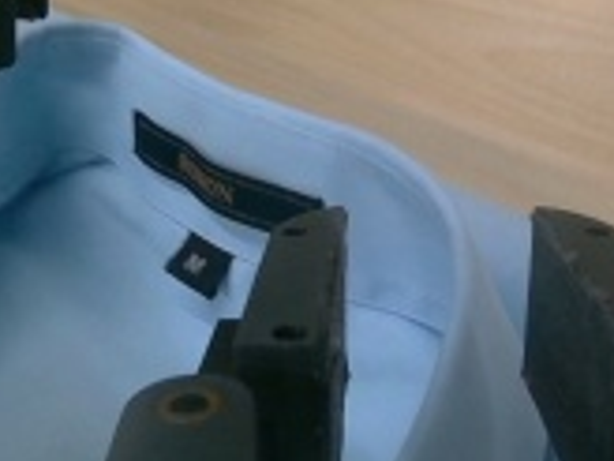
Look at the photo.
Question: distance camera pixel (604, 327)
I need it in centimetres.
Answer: Estimated at 7.5 cm.

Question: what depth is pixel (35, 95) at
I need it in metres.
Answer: Its depth is about 0.219 m.

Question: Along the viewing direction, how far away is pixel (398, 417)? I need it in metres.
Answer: It's 0.160 m away.

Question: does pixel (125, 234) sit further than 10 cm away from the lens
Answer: yes

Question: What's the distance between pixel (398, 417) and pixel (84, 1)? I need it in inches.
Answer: I'd say 8.4 in.

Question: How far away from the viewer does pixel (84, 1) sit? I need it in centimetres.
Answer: 30.5 cm or so.

